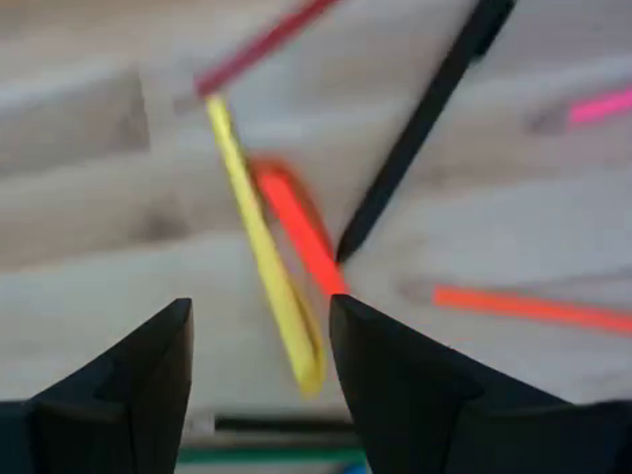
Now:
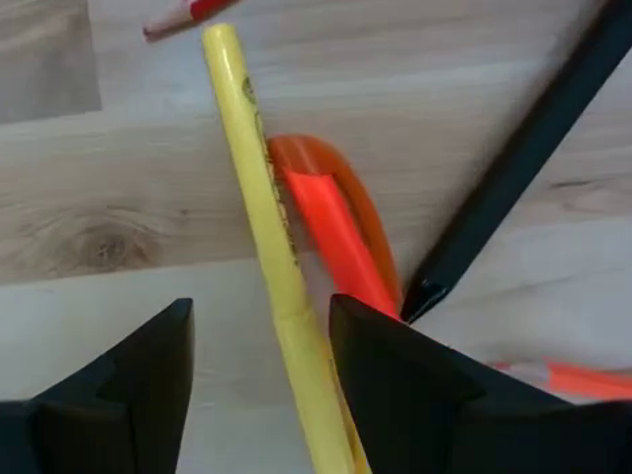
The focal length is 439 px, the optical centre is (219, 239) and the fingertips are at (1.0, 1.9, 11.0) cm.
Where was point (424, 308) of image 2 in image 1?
[347, 255]
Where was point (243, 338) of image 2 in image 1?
[241, 284]
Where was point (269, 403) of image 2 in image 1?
[259, 326]
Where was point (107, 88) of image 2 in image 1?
[153, 136]
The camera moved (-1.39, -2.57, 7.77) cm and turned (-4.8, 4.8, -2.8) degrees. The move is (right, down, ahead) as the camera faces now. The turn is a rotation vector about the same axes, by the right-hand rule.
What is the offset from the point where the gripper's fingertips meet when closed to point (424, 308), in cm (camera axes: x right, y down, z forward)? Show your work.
In image 1: (347, 255)
Lens distortion: small
Without the rotation = (347, 255) rotated by (4.8, -4.8, 2.8) degrees = (308, 223)
Parallax in x = 308 − 424 = -116 px
Pixels from centre = 308 − 219 = 89 px
Depth = (focal length × move right − pixels from centre × move ahead) ÷ parallax = (439 × (-1.39) − 89 × 7.77) ÷ (-116) = (-610.21 − 691.53) ÷ (-116) = -1301.74 ÷ (-116) = 11.2 cm
Right of the camera = (x − centre x) × depth ÷ focal length = (424 − 219) × 11.2 ÷ 439 = 5.2 cm
Down from the camera = (y − centre y) × depth ÷ focal length = (308 − 239) × 11.2 ÷ 439 = 1.8 cm
Offset = (right, down, depth) − fingertips = (5.2, 1.8, 11.2) − (1.0, 1.9, 11.0) = (4.2, -0.1, 0.2) cm
Between the fingers? maybe
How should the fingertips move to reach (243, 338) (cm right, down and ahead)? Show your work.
In image 1: (241, 284)
Lens distortion: small
Without the rotation = (241, 284) rotated by (4.8, -4.8, 2.8) degrees = (203, 247)
Parallax in y = 247 − 338 = -91 px
Pixels from centre = 247 − 239 = 8 px
Depth = (focal length × move down − pixels from centre × move ahead) ÷ parallax = (439 × (-2.57) − 8 × 7.77) ÷ (-91) = (-1128.23 − 62.16) ÷ (-91) = -1190.39 ÷ (-91) = 13.1 cm
Right of the camera = (x − centre x) × depth ÷ focal length = (243 − 219) × 13.1 ÷ 439 = 0.7 cm
Down from the camera = (y − centre y) × depth ÷ focal length = (338 − 239) × 13.1 ÷ 439 = 3.0 cm
Offset = (right, down, depth) − fingertips = (0.7, 3.0, 13.1) − (1.0, 1.9, 11.0) = (-0.3, 1.1, 2.1) cm
Between the fingers? no
